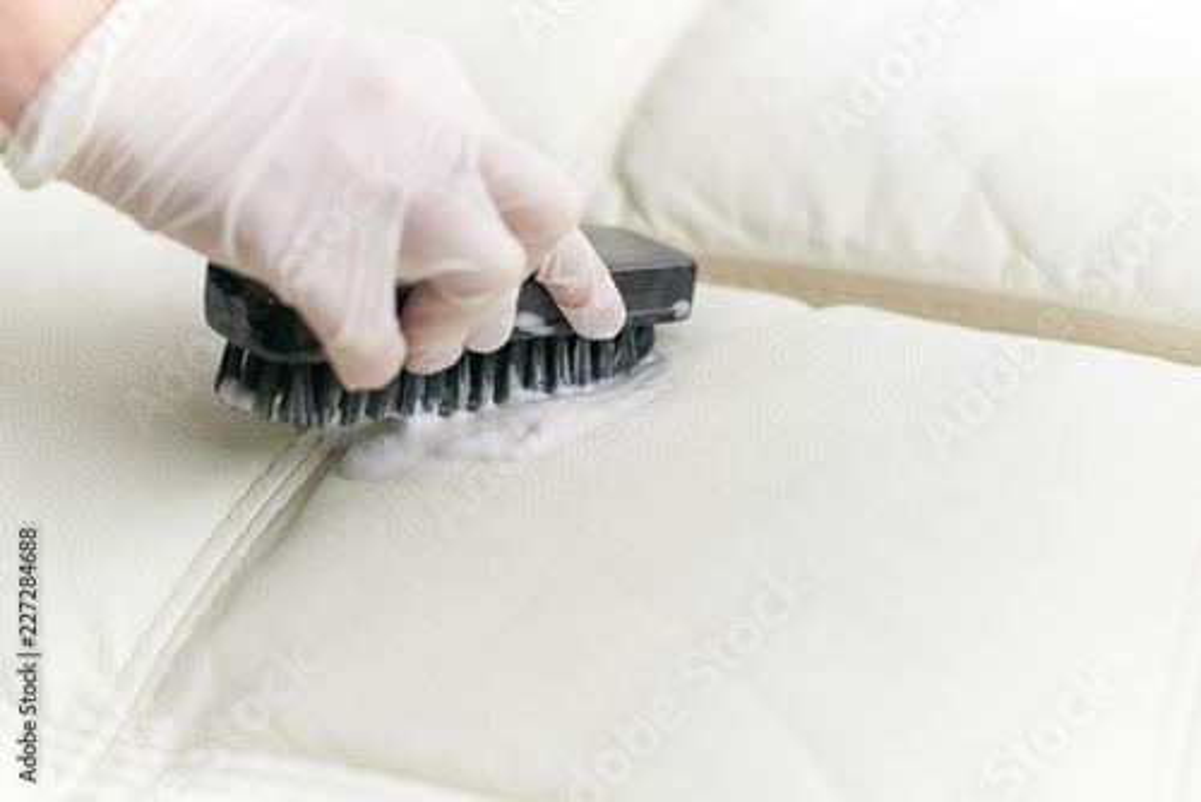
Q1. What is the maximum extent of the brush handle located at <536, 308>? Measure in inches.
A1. approximately 5.6 in

